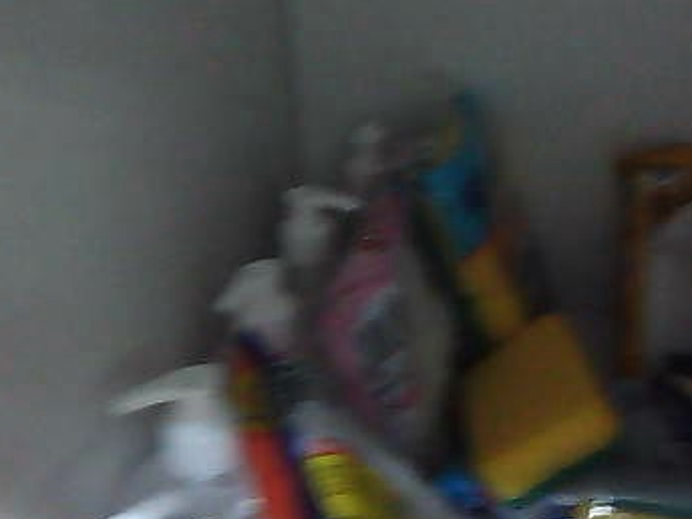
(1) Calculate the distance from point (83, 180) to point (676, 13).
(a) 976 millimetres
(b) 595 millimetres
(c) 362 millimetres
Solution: c
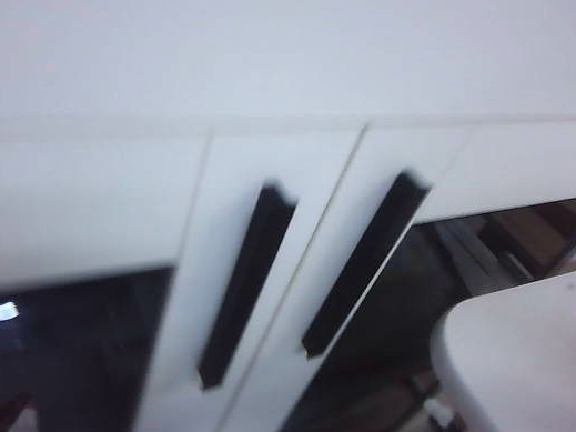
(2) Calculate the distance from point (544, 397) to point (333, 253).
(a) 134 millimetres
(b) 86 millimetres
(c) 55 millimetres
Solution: a
